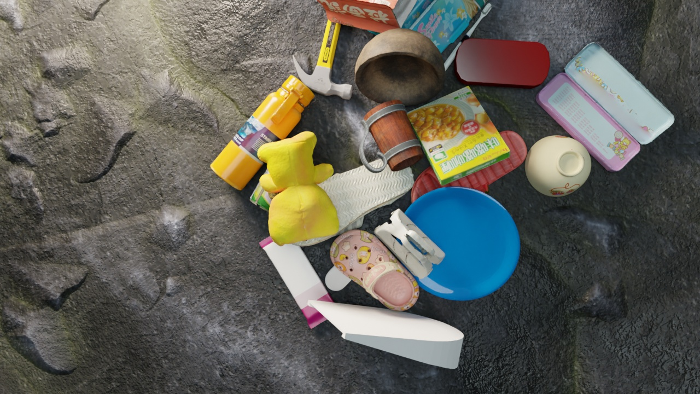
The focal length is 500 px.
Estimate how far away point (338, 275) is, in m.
0.971
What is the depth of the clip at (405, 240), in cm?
89.9
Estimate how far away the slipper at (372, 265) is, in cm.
93.0
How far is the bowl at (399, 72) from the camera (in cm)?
91.0
